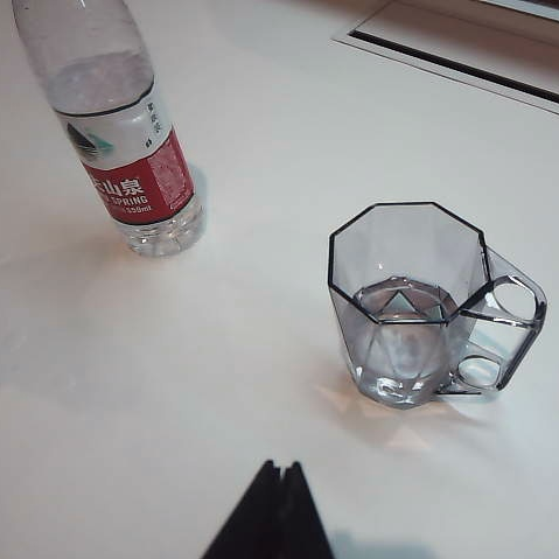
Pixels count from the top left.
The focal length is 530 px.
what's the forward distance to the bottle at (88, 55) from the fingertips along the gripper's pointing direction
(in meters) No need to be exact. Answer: roughly 0.24 meters
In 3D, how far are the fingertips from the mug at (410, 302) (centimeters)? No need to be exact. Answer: roughly 25 centimeters
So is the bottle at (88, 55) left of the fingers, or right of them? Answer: left
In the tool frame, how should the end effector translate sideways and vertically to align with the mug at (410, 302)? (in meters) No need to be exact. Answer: right 0.05 meters / down 0.11 meters
